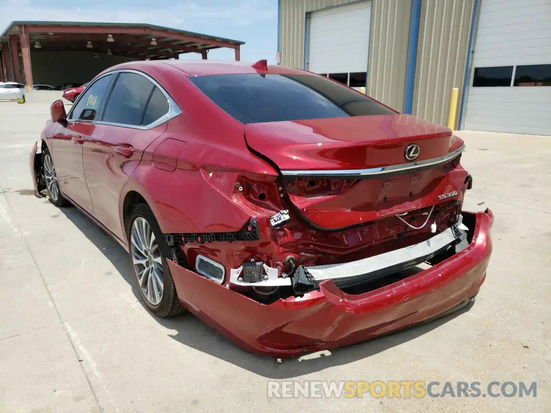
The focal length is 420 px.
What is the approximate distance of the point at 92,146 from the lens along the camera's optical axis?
11.3ft

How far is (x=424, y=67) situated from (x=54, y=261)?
12604 mm

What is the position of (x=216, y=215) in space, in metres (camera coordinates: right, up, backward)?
(-0.29, -0.04, -2.09)

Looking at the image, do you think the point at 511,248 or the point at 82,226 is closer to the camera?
the point at 511,248

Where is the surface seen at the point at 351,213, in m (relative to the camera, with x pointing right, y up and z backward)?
(0.38, -0.04, -2.11)

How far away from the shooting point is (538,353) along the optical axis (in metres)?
2.40

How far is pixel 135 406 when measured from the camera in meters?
2.02

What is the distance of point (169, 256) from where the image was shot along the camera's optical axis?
7.90ft

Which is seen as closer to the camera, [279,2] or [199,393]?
[199,393]

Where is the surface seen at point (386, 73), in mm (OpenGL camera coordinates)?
(3817, 4575, -14547)

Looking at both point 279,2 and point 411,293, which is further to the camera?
point 279,2

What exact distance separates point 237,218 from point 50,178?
407 centimetres

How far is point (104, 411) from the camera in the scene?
2.00 m

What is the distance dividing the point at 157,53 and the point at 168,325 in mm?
44279

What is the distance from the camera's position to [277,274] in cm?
200

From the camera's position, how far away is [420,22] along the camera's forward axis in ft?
43.1

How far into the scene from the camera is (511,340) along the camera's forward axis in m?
2.53

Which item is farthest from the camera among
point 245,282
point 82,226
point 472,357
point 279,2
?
point 279,2

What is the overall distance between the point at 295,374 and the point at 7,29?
1455 inches

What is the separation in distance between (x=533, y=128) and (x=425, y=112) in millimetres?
3255

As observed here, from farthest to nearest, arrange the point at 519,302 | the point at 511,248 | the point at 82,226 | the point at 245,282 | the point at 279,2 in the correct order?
the point at 279,2 > the point at 82,226 > the point at 511,248 > the point at 519,302 > the point at 245,282

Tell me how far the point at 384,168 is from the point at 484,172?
5646mm

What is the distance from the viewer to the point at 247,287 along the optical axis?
6.67 feet
